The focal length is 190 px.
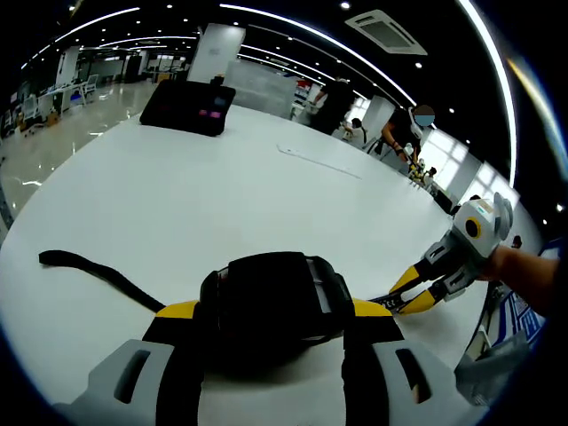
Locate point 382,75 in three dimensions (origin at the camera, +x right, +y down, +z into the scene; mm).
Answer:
(2854, -3851, 3520)

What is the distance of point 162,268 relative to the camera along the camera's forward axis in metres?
0.138

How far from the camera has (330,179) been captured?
1.443 feet

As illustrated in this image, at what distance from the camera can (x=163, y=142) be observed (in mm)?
306

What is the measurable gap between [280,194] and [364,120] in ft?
21.520

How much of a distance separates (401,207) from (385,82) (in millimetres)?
5654

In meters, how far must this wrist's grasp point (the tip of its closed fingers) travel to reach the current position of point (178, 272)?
0.095

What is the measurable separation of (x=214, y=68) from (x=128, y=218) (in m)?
4.937

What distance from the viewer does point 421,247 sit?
0.365 m

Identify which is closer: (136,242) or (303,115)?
(136,242)

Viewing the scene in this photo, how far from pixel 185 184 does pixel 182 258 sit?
4.84 inches

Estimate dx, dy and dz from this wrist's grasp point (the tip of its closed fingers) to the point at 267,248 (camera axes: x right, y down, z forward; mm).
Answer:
(-16, -22, 88)

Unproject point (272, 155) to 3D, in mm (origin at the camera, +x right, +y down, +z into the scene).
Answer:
(-16, -137, 421)

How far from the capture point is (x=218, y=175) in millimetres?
281

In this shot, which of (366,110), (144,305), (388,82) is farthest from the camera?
(366,110)

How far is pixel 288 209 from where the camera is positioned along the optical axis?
0.906 feet

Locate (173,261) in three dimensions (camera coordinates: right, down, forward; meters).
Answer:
(-0.096, 0.042, 0.148)

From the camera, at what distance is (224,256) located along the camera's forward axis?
0.571 feet

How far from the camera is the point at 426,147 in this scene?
15.048 feet

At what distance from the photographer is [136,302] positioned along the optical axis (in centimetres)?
10.2

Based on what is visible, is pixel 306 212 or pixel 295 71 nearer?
pixel 306 212

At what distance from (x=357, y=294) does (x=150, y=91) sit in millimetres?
5275

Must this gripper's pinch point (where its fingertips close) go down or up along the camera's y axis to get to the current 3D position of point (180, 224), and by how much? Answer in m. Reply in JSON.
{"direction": "up", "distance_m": 0.049}

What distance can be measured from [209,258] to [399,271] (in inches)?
11.22

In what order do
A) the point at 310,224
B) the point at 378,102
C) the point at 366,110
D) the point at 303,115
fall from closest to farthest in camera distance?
1. the point at 310,224
2. the point at 303,115
3. the point at 378,102
4. the point at 366,110

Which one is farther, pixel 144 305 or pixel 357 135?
pixel 357 135

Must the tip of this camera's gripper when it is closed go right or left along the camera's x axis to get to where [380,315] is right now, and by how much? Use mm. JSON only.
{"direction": "right", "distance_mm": 52}
